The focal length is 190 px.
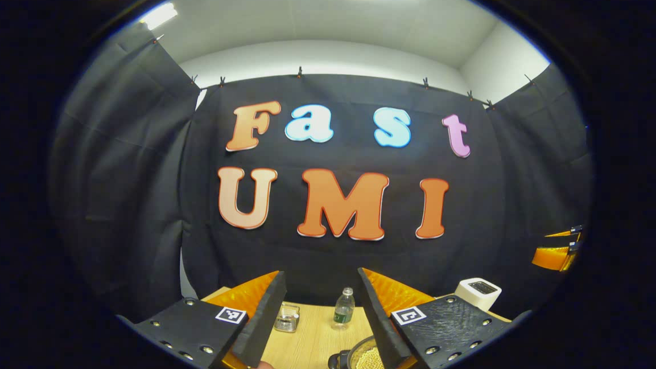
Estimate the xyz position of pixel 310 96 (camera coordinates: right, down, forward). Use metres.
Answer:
(-0.078, -0.483, 0.775)

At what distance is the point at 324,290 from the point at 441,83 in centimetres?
149.7

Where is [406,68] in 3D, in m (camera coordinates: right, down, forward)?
(0.534, -0.860, 0.873)

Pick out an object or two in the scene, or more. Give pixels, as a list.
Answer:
- table [308, 344]
- small wire basket [287, 316]
- pot [370, 364]
- water bottle [344, 307]
- white toaster [477, 293]

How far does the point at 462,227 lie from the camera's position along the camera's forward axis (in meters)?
0.615

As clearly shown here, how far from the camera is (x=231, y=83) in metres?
0.820

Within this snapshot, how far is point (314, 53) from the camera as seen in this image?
88.2cm

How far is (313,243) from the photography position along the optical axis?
62.0cm

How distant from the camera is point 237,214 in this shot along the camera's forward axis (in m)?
0.648

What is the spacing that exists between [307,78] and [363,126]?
442mm

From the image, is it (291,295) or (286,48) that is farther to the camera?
(286,48)

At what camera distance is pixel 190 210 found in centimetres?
62.7

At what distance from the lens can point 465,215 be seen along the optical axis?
624 millimetres

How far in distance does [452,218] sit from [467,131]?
51.7 centimetres

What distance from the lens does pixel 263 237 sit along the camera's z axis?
0.629m

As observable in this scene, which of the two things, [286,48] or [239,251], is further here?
[286,48]

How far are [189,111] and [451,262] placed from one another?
1.612 meters
